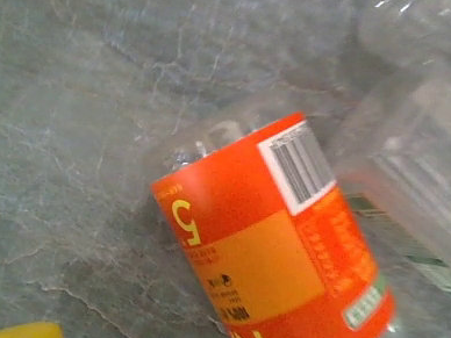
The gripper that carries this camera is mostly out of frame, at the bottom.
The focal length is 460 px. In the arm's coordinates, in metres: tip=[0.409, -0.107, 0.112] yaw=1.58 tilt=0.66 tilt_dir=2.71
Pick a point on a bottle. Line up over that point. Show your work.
Bottle: pixel (244, 187)
Going straight down, the gripper lands at: (241, 301)
Offset right in the image ~ -0.001 m
Offset up in the image ~ 0.034 m
Image right, in the arm's axes = (cos(yaw), sin(yaw)) = (cos(1.58), sin(1.58)) = (-0.009, 1.000)
Image up, in the arm's axes = (-sin(yaw), cos(yaw)) = (-1.000, -0.009)
Move = offset right * image right + offset up * image up = -0.001 * (-0.009, 1.000) + 0.034 * (-1.000, -0.009) = (-0.034, -0.001) m
Goal = tip + move = (0.409, -0.107) + (-0.034, -0.001) = (0.375, -0.108) m
Distance to move = sqrt((-0.034)**2 + (-0.001)**2) = 0.034 m
Lined up already (within 0.02 m)? 0.034 >= 0.02, so no
